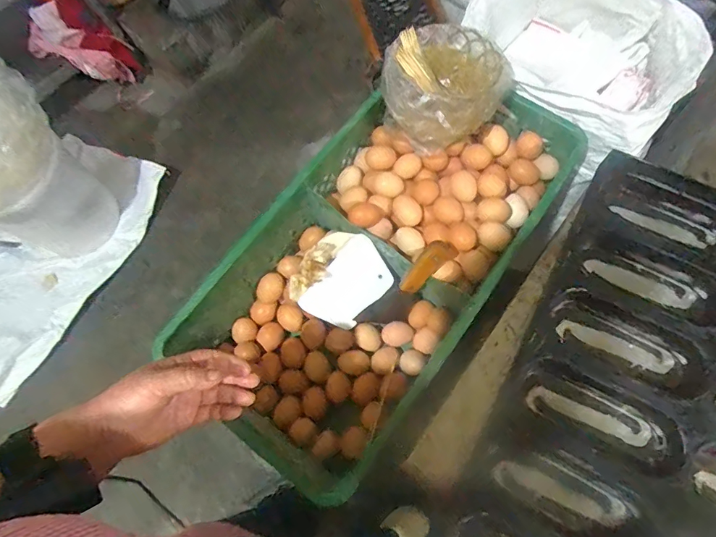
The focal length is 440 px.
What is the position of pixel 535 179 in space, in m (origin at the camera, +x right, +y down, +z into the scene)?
(0.297, -0.148, 0.728)

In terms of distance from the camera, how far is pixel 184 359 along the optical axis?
431 millimetres

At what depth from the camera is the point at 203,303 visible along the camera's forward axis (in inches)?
25.46

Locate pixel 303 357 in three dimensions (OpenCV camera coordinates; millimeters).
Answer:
(-86, 143, 721)

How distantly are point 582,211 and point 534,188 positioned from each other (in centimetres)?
13.6

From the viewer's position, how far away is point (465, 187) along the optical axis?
70.6 cm

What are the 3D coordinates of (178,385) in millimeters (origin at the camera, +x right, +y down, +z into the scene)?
(-154, 101, 391)

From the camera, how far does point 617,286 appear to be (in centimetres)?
57.0

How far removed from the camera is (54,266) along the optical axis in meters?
1.418

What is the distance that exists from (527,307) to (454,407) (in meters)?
0.162

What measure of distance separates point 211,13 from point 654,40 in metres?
1.503

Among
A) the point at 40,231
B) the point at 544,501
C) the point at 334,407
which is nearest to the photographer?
the point at 544,501

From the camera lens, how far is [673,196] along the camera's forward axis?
59.1 centimetres

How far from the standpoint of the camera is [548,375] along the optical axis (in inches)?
21.00

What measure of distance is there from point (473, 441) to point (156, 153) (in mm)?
1513

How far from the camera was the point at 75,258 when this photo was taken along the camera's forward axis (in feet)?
4.691

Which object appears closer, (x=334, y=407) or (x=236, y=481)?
(x=334, y=407)

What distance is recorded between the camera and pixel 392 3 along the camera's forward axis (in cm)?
136.6

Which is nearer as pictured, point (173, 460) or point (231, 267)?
point (231, 267)

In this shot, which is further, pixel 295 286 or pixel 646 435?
pixel 295 286

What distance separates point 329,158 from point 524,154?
0.322 meters

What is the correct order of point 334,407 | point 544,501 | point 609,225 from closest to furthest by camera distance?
point 544,501, point 609,225, point 334,407

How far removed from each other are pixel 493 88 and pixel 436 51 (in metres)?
0.156
